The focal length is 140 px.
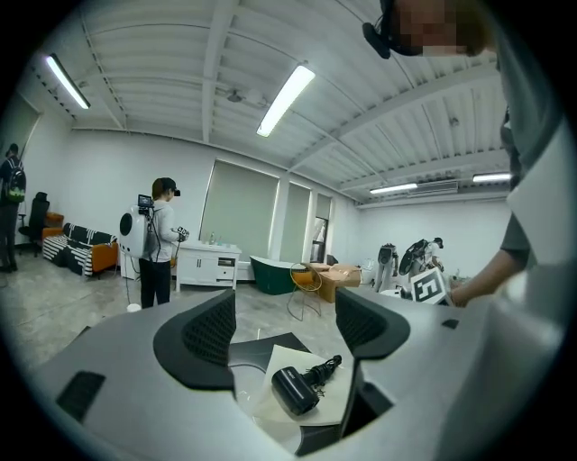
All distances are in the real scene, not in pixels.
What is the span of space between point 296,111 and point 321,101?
1.296ft

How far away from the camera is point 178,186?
216.0 cm

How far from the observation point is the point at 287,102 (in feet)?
3.785

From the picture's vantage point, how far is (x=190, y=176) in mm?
2267

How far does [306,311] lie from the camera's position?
6.417ft

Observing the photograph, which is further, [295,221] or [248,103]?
[295,221]

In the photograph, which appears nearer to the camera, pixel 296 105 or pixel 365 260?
pixel 296 105

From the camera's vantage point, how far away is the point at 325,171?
3317 millimetres

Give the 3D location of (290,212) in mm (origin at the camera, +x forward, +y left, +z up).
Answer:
(3444, -123, 311)

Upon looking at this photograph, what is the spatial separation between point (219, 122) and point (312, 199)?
2.842 metres

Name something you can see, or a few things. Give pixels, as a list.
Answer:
- bag (275, 410)
- dryer (297, 390)

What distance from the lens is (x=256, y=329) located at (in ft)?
4.435

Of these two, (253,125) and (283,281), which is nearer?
(253,125)

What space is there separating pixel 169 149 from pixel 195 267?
2.373m

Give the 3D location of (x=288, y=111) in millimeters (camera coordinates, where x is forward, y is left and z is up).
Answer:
(1403, -39, 1430)

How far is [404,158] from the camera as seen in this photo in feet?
6.535

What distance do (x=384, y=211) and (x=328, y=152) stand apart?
2965 millimetres

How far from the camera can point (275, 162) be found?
283.9 cm
